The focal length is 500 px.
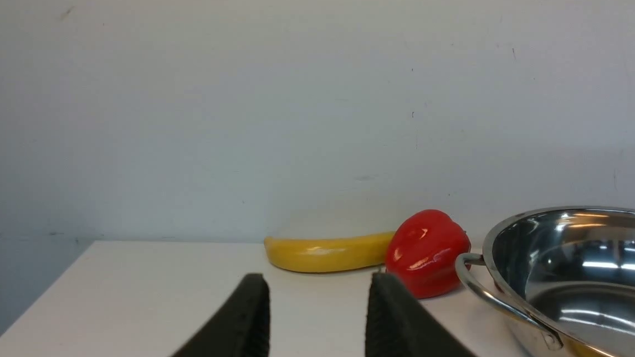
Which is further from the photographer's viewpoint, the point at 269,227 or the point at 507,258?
the point at 269,227

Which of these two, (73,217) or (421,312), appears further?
(73,217)

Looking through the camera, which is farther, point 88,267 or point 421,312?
point 88,267

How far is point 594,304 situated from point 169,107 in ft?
1.57

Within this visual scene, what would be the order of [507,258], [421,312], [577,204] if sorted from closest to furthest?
1. [421,312]
2. [507,258]
3. [577,204]

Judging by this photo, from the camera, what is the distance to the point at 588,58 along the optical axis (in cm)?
53.1

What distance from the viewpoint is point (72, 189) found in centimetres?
59.3

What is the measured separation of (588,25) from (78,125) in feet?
1.82

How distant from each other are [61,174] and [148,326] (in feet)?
0.78

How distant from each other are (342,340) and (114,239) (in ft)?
1.08

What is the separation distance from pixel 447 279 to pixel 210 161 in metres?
0.29

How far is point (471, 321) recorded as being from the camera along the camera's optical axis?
0.48 metres

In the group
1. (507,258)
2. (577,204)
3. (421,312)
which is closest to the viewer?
(421,312)

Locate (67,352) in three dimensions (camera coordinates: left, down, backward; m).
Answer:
(0.212, 0.148, -0.423)

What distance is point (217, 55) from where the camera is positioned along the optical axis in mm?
525

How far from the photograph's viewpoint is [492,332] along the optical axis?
46.3cm

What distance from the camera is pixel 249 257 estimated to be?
0.59 m

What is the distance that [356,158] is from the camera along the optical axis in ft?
1.87

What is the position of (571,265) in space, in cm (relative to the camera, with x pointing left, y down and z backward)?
(-25.2, 8.7, -50.3)

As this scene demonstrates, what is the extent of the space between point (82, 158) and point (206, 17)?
0.22 m

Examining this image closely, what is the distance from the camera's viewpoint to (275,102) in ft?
1.78

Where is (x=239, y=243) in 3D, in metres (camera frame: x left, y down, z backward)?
(0.097, 0.081, -0.618)

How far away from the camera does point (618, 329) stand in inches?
18.54
